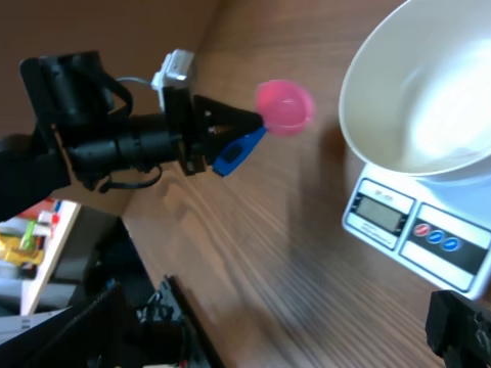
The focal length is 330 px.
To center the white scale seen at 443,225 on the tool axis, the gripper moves 0.140 m to the right and 0.082 m down.
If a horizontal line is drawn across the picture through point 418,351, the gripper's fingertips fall above it.
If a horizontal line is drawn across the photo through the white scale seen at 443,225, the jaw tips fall below it.
